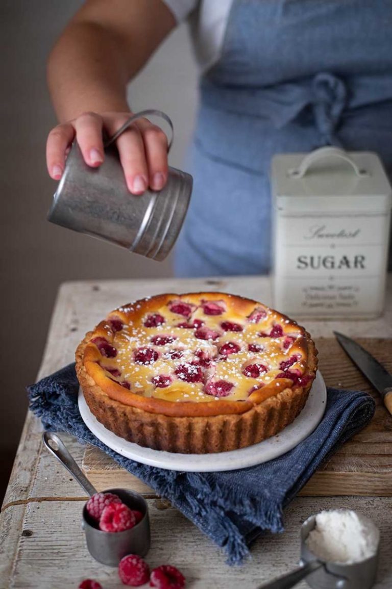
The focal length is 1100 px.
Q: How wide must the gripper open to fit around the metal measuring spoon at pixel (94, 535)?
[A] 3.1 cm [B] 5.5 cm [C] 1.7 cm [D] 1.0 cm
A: [B] 5.5 cm
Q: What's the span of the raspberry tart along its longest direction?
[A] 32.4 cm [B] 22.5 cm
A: [B] 22.5 cm
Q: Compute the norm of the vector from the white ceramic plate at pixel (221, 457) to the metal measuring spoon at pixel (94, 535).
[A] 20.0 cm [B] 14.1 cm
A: [B] 14.1 cm
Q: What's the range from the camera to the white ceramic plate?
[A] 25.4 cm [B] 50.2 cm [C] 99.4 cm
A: [C] 99.4 cm
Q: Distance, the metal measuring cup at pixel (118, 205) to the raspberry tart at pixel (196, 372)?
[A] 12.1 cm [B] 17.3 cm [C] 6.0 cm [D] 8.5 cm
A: [B] 17.3 cm
